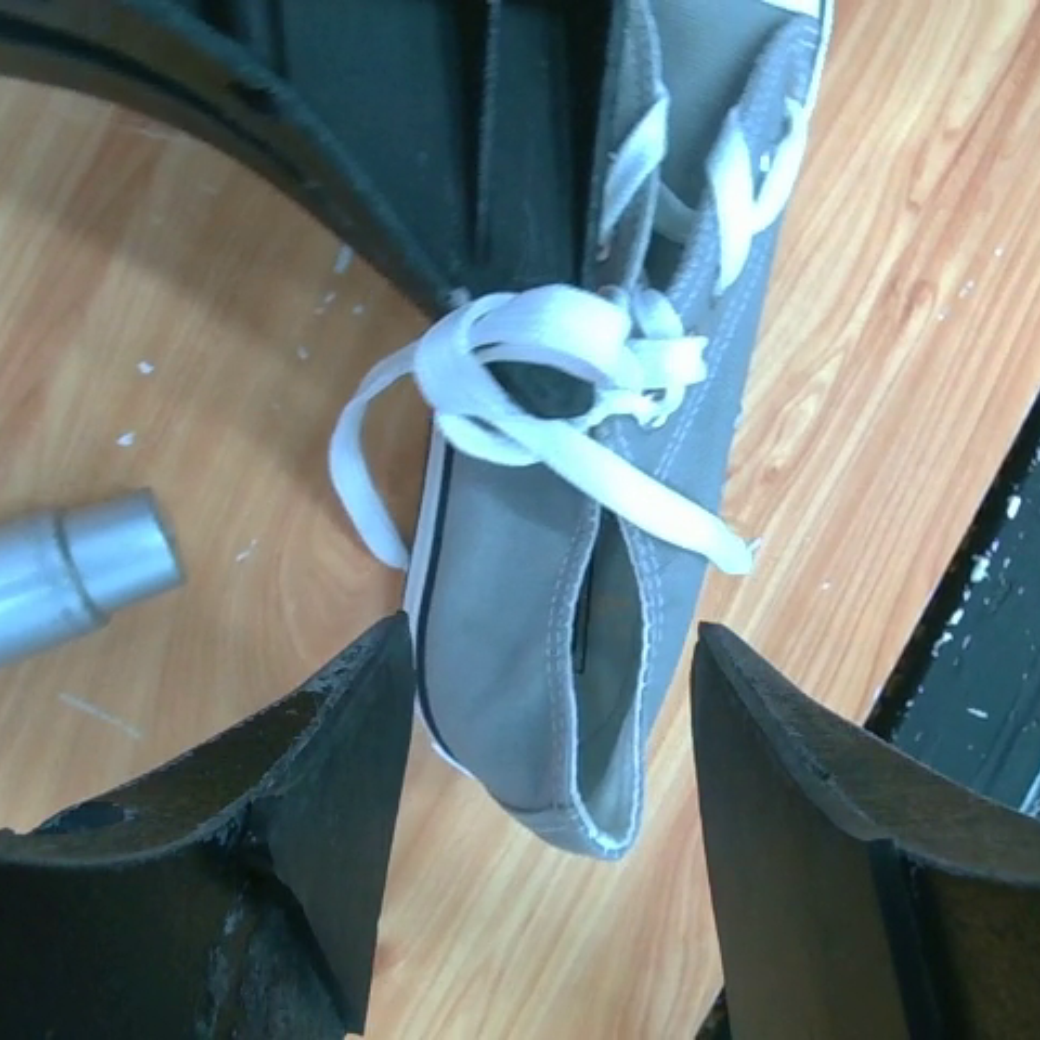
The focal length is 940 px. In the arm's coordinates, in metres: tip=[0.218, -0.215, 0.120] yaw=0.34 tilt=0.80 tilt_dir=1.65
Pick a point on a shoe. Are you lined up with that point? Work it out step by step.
Shoe: pixel (573, 531)
Where the gripper would land if lowered straight down: (486, 577)
Gap right in the image: about 0.016 m
Gap up in the image: about 0.011 m
Image right, in the arm's axes = (cos(yaw), sin(yaw)) = (cos(0.34), sin(0.34)) = (0.943, 0.333)
Image up, in the arm's axes = (-sin(yaw), cos(yaw)) = (-0.333, 0.943)
Move = gap right * image right + gap up * image up = 0.016 * (0.943, 0.333) + 0.011 * (-0.333, 0.943) = (0.011, 0.016) m
New position = tip + move = (0.218, -0.215) + (0.011, 0.016) = (0.229, -0.199) m
Distance to move = sqrt(0.011^2 + 0.016^2) = 0.019 m
Lined up (within 0.02 m)? 0.019 < 0.02, so yes
